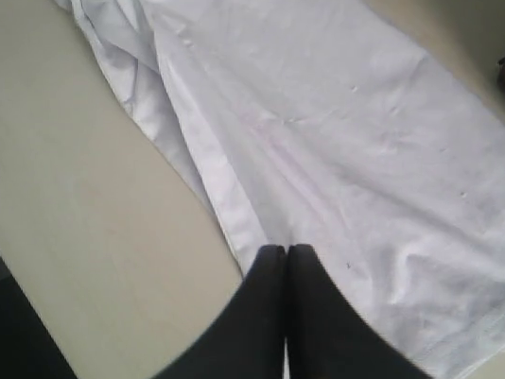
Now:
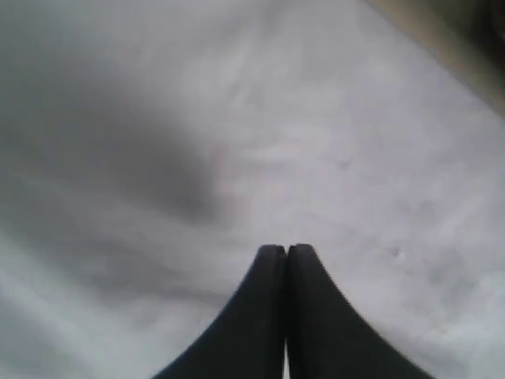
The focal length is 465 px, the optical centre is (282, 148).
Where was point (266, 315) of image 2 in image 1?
on the gripper
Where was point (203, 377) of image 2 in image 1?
on the gripper
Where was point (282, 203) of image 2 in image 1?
[407, 142]
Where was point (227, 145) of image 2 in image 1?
[386, 115]
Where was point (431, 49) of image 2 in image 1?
[483, 89]
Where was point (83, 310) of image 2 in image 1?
[316, 171]
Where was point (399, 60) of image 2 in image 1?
[467, 91]
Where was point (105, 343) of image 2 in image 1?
[323, 186]
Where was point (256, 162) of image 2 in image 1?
[398, 124]
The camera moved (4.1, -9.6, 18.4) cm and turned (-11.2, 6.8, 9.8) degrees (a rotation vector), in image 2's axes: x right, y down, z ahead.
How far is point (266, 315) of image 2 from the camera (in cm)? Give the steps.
In image 1: it moves with the camera, so can't triangulate
Estimated depth ~ 8.3 cm
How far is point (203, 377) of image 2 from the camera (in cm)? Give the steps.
In image 1: it moves with the camera, so can't triangulate
Estimated depth ~ 6.4 cm
